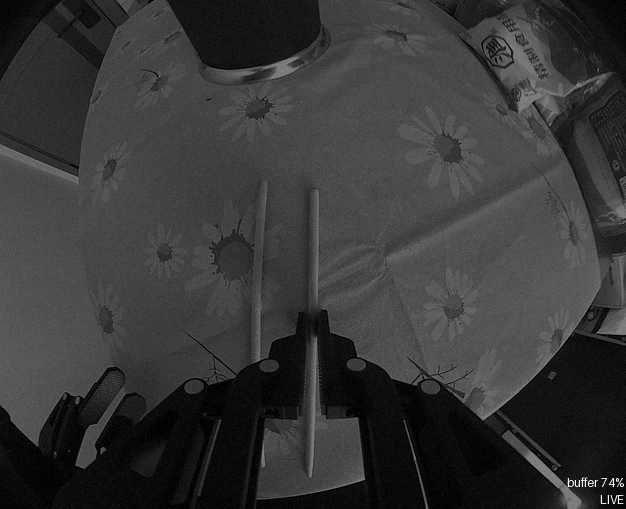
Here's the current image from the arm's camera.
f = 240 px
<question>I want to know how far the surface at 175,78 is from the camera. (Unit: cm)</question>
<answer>about 15.3 cm</answer>
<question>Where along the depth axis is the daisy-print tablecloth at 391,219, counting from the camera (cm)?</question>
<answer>about 13.0 cm</answer>
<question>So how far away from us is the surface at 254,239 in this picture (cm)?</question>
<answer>about 13.5 cm</answer>
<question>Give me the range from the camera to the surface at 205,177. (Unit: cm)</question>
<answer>about 14.1 cm</answer>
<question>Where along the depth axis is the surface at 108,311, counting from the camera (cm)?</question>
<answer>about 14.2 cm</answer>
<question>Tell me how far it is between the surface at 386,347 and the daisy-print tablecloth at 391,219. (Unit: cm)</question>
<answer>about 7.3 cm</answer>
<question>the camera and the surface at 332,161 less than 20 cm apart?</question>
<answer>yes</answer>
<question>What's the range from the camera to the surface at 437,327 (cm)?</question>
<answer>about 12.4 cm</answer>
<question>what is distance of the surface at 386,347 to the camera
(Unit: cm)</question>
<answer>about 12.6 cm</answer>
